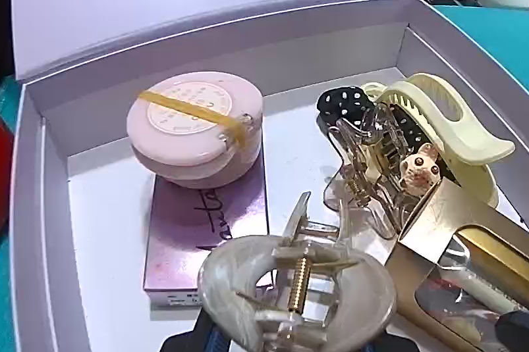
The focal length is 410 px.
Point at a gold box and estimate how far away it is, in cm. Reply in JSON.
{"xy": [519, 264], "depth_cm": 12.1}
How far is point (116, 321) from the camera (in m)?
0.151
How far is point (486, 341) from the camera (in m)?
0.125
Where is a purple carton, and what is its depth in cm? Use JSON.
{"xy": [190, 223], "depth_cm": 16.0}
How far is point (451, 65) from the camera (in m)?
0.203
